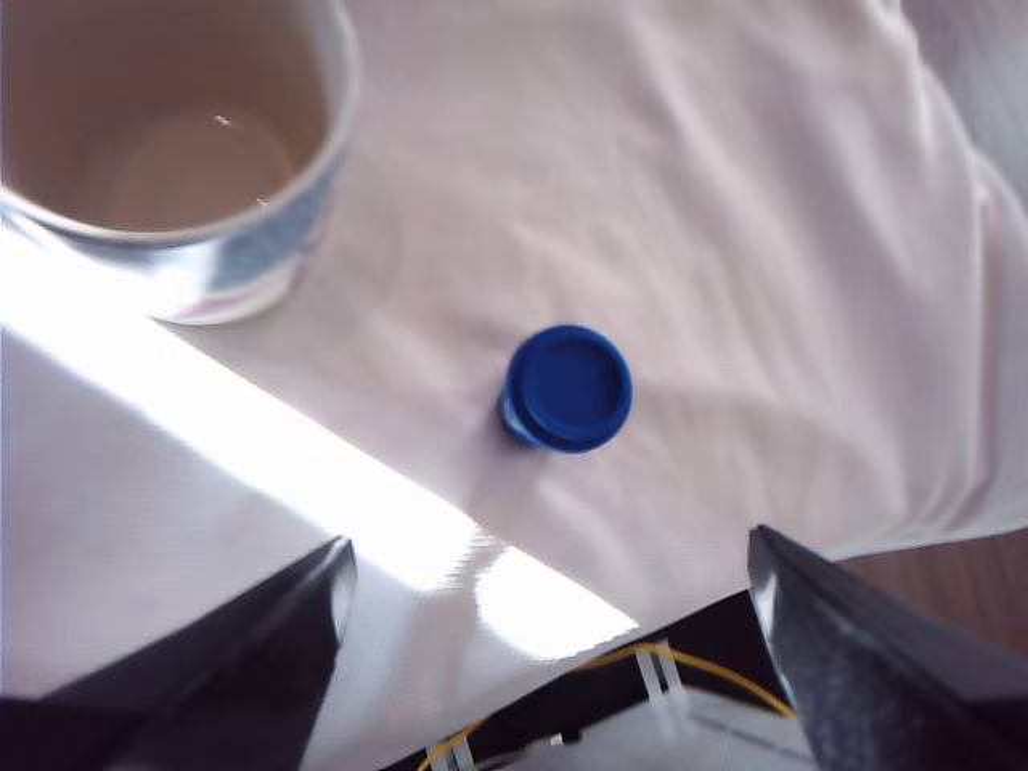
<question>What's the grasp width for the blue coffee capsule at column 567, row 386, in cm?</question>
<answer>3.4cm wide.</answer>
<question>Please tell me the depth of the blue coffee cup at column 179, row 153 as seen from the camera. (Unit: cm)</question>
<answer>The camera is 20.4cm from the blue coffee cup at column 179, row 153.</answer>
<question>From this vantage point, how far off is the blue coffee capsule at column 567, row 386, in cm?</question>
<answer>The blue coffee capsule at column 567, row 386 sits about 19.1cm away.</answer>
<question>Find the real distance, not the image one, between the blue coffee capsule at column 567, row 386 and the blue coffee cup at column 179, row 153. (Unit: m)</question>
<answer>Around 0.127m, point to point.</answer>
